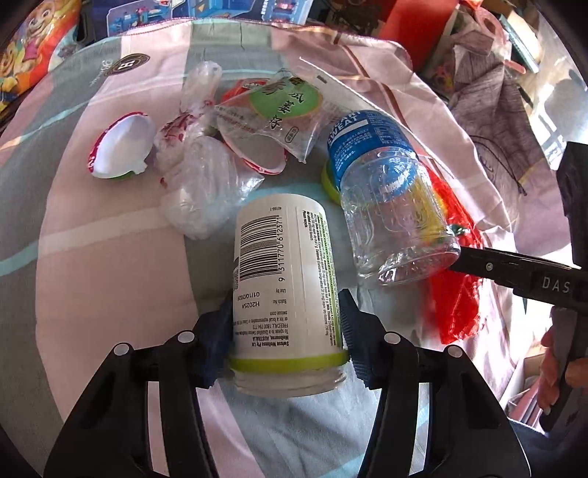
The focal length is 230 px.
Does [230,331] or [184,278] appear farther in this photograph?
[184,278]

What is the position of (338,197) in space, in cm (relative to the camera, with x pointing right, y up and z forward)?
(3.9, 3.2, 16.9)

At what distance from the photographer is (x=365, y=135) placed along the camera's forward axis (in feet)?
0.42

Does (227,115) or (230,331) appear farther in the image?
(227,115)

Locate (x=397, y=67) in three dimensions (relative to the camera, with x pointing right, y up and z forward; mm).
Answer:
(213, 332, 304)

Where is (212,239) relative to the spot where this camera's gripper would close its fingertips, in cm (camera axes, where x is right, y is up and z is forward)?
(-4.7, 3.4, 0.6)

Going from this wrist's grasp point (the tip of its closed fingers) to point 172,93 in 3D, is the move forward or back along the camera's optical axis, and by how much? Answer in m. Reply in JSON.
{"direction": "forward", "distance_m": 0.059}

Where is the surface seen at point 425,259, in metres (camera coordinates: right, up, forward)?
(0.077, -0.011, 0.109)

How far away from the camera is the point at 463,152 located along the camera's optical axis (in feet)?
0.82

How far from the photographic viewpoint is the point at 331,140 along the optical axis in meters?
0.15

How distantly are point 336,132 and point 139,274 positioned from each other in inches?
6.27

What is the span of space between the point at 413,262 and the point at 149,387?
165 millimetres

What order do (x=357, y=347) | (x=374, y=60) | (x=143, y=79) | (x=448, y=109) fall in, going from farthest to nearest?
(x=374, y=60) > (x=448, y=109) > (x=143, y=79) > (x=357, y=347)

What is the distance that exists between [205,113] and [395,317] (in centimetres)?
19.8

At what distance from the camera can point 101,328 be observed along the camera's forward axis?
93mm

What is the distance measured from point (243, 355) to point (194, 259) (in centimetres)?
7.0

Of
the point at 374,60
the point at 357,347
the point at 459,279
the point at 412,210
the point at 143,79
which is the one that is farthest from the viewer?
the point at 374,60

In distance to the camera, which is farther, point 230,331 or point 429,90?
point 429,90

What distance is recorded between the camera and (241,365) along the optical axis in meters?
0.08

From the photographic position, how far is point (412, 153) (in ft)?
0.40

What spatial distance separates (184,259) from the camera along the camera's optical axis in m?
0.13

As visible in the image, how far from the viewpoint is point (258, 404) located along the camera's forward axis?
101 millimetres

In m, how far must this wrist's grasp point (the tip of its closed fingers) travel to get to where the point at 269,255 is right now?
0.05

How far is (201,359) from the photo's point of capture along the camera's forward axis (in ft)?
0.22

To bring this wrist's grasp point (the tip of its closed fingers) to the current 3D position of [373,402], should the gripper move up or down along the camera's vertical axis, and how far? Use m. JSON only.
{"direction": "down", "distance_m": 0.075}

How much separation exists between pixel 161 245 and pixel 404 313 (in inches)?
6.93

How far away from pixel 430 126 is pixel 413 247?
28.6 centimetres
